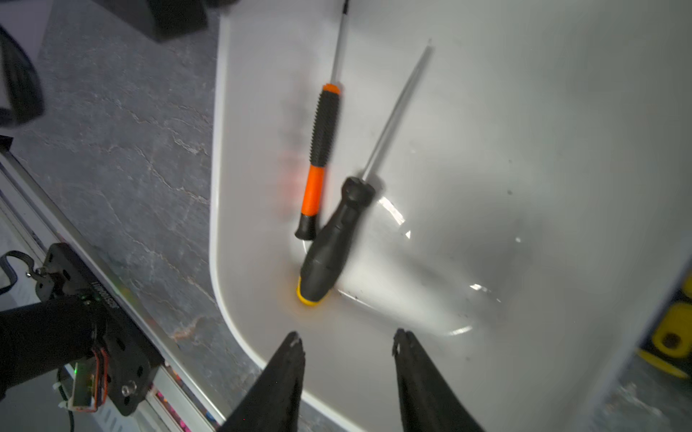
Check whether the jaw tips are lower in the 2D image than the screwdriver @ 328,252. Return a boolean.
True

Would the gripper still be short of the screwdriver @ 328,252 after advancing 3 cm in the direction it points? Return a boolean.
True

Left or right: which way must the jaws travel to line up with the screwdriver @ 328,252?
Left

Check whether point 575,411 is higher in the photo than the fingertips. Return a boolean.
False

